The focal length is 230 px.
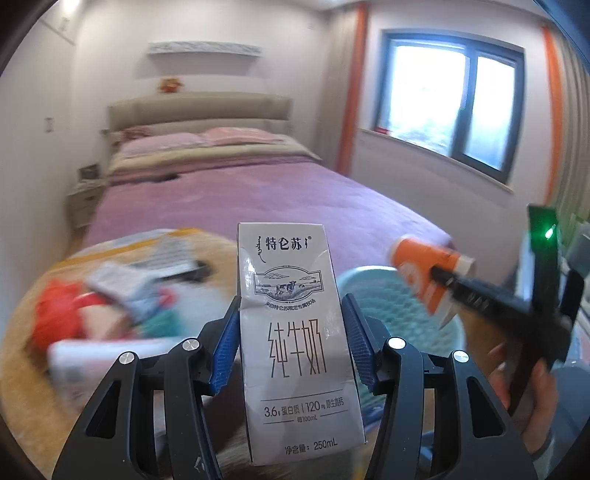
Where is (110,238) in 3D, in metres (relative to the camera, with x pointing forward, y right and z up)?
(0.662, -0.711, 0.024)

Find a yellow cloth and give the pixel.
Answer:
[20,363]

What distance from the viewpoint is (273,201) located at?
1069 mm

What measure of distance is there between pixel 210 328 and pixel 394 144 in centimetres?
219.4

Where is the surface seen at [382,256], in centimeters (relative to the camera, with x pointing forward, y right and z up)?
(78.7, 31.9, -4.4)

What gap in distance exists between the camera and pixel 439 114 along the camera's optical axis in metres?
1.442

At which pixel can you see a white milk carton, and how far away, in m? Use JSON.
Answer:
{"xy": [295, 332], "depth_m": 0.098}

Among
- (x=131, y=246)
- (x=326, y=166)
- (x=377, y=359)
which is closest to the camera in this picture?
(x=377, y=359)

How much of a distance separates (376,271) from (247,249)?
37.7 cm

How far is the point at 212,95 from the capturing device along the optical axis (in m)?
1.687

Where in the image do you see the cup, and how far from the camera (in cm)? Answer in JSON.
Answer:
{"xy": [424, 273], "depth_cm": 21.9}

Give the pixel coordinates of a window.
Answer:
(450,107)

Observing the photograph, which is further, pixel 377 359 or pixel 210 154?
pixel 210 154

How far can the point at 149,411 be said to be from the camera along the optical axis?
0.166 ft

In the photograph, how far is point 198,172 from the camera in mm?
1368

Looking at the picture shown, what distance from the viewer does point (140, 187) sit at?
3.596ft

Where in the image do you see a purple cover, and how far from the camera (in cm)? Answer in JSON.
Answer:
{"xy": [258, 192], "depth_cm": 115.8}

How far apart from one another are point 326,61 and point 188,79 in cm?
160.0

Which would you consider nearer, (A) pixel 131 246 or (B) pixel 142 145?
(A) pixel 131 246

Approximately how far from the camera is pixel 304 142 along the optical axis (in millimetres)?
2582

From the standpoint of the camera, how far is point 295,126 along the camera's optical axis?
2.427 meters

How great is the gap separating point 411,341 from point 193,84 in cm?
245.5
